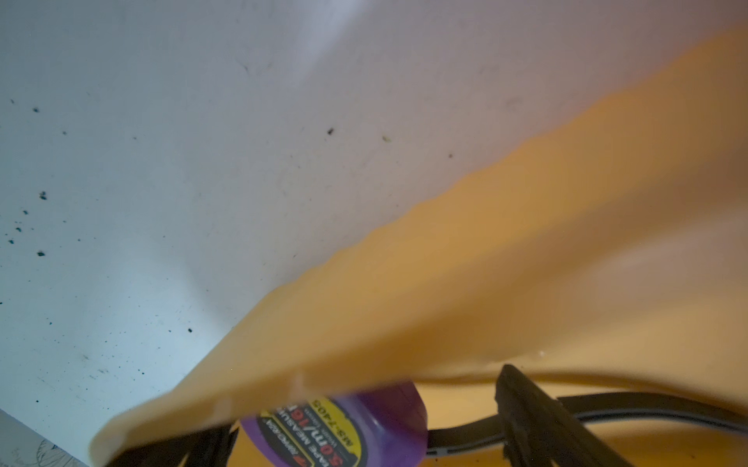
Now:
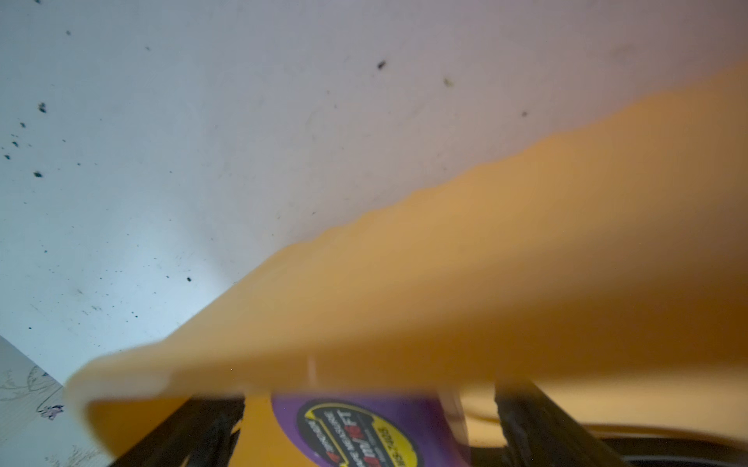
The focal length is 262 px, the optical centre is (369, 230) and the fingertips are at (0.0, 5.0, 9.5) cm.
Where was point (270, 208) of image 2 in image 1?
[256, 257]
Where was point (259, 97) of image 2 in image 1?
[234, 166]
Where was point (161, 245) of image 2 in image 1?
[160, 302]
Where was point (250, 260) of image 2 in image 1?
[244, 304]
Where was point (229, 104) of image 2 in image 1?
[210, 176]
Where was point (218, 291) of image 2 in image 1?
[219, 337]
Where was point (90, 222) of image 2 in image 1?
[93, 290]
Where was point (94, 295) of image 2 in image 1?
[101, 359]
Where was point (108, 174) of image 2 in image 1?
[107, 245]
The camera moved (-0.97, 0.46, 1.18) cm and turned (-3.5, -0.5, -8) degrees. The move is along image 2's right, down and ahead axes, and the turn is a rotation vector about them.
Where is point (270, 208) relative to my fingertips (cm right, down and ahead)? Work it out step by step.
In image 1: (256, 257)
Lens distortion: small, but non-square pixels can throw off triangulation
Estimated depth: about 9.9 cm
Right of the camera = (x - centre x) * depth / focal length = (270 - 369) * 9.9 / 262 = -3.7 cm
Down from the camera = (y - centre y) * depth / focal length = (208 - 230) * 9.9 / 262 = -0.8 cm
Offset = (right, down, depth) - fingertips = (-3.7, -0.8, 9.9) - (0.0, 5.0, 9.5) = (-3.7, -5.8, 0.4) cm
Between the fingers? no
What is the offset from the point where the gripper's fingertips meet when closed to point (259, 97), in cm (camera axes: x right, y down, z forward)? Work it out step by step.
In image 1: (234, 166)
Lens distortion: small, but non-square pixels can throw off triangulation
Estimated depth: about 8.0 cm
Right of the camera: about -3.4 cm
Down from the camera: about -3.8 cm
Offset = (right, down, depth) - fingertips = (-3.4, -3.8, 8.0) - (0.0, 5.0, 9.5) = (-3.4, -8.8, -1.5) cm
Between the fingers? no
